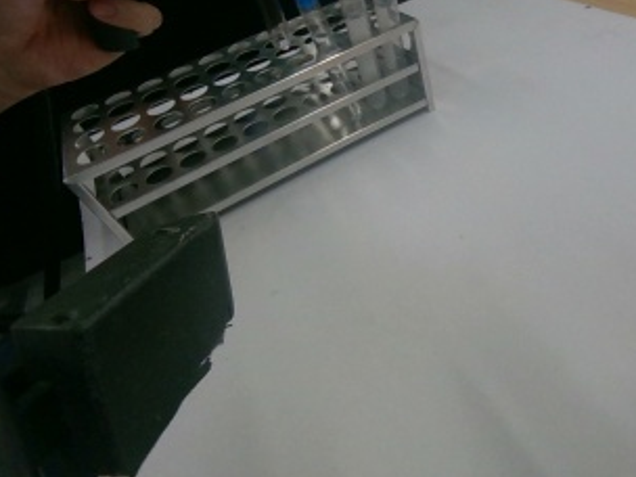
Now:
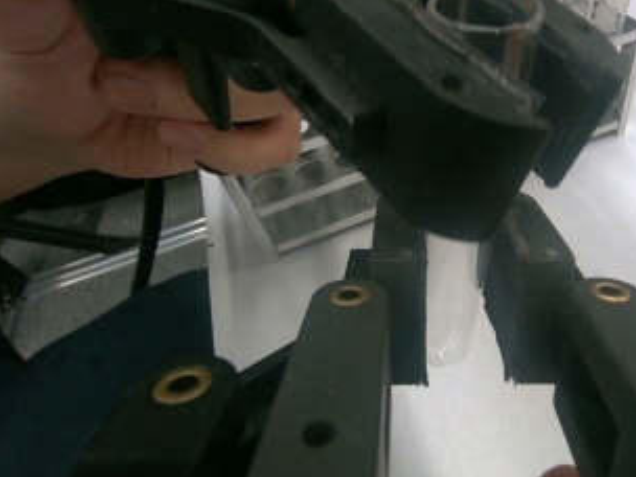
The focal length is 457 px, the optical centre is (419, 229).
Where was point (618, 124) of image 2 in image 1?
[426, 101]
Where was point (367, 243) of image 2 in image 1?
[221, 228]
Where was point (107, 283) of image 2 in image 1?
hidden
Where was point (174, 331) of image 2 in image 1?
hidden
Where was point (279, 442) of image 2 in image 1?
on the gripper
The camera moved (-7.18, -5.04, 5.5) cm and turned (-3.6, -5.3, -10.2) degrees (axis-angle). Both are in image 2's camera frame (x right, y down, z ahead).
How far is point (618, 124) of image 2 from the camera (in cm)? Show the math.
Match in image 1: (426, 101)
Lens distortion: small
With the camera's turn undone = (426, 101) rotated by (3.6, 5.3, 10.2) degrees = (495, 76)
Disparity in x = 495 - 618 = -123 px
Pixels from centre = 495 - 419 = 76 px
Depth = (focal length × move right - pixels from centre × move ahead) / disparity = (457 × (-7.18) - 76 × 5.5) / (-123) = (-3281.26 - 418) / (-123) = -3699.26 / (-123) = 30.1 cm
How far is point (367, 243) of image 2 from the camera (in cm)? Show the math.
Match in image 1: (221, 228)
Lens distortion: small
With the camera's turn undone = (221, 228) rotated by (3.6, 5.3, 10.2) degrees = (274, 170)
Disparity in x = 274 - 367 = -93 px
Pixels from centre = 274 - 419 = -145 px
Depth = (focal length × move right - pixels from centre × move ahead) / disparity = (457 × (-7.18) - (-145) × 5.5) / (-93) = (-3281.26 - (-797.5)) / (-93) = -2483.76 / (-93) = 26.7 cm
